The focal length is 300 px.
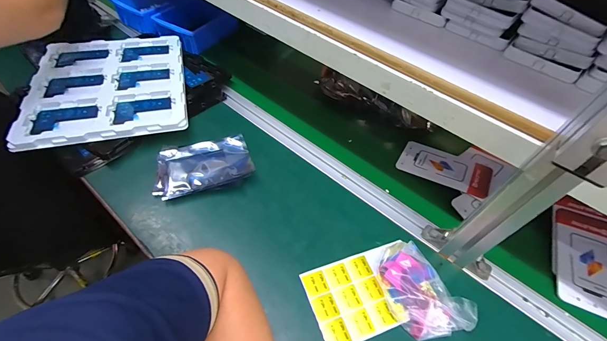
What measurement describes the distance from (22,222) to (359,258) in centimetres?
75.3

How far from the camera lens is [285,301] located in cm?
39.0

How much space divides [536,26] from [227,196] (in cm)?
48.1

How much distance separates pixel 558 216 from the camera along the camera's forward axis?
0.503 meters

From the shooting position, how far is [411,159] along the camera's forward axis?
576 millimetres

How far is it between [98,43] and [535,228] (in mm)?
910

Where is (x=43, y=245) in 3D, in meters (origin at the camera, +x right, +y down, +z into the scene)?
(-0.662, 0.191, 0.730)

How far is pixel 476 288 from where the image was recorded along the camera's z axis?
1.435ft

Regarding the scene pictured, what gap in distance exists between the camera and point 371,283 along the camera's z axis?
417 mm

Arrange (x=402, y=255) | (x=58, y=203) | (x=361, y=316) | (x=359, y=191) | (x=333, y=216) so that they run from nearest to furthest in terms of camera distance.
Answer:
(x=361, y=316)
(x=402, y=255)
(x=333, y=216)
(x=359, y=191)
(x=58, y=203)

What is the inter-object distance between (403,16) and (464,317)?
1.474 feet

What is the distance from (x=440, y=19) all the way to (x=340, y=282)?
409mm

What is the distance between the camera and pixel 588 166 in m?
0.239

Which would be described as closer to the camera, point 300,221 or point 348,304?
point 348,304

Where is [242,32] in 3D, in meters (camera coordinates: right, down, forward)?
(-0.164, -0.369, 0.788)

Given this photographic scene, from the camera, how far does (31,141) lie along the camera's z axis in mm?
460

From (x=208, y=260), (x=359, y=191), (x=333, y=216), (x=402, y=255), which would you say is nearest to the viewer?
(x=208, y=260)

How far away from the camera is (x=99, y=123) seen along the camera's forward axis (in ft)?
1.641

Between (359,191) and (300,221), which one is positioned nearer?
(300,221)

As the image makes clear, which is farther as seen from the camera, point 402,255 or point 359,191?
point 359,191

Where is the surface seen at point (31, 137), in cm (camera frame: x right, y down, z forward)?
(-43.9, -5.4, 46.3)

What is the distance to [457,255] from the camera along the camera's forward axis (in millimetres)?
441

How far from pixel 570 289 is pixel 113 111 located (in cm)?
78.9
